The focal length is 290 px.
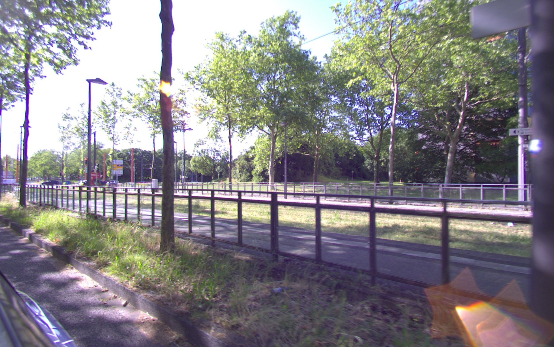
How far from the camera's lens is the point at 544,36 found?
1.87 metres

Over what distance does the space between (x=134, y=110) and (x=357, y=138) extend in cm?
2706

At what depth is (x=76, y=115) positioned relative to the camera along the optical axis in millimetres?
42973

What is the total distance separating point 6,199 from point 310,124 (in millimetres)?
25304

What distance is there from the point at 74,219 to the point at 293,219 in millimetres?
6739

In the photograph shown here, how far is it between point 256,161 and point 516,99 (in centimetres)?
3211

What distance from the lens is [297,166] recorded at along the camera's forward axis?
49.5 meters

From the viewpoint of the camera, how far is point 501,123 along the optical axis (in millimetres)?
30758

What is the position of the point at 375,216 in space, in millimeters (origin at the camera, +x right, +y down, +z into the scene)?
(3982, 1634, 11106)

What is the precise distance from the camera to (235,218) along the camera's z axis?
10.6 metres

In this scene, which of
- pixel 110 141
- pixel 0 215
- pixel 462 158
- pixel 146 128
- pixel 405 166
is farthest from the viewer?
pixel 110 141

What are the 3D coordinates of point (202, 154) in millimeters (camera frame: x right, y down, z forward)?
(-16279, -4002, 66942)

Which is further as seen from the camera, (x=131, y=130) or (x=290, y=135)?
(x=290, y=135)

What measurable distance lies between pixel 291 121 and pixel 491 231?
2415cm

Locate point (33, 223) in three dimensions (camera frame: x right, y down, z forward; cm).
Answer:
(-730, 150, 879)

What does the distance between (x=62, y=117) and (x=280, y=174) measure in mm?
38017

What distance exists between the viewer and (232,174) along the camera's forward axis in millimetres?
58438

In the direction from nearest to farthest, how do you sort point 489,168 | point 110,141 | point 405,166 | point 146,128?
point 146,128, point 489,168, point 405,166, point 110,141

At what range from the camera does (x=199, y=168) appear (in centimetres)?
6227

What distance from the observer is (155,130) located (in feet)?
85.7

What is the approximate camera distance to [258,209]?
13759 mm

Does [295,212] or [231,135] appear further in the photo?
[231,135]

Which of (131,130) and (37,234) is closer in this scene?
(37,234)
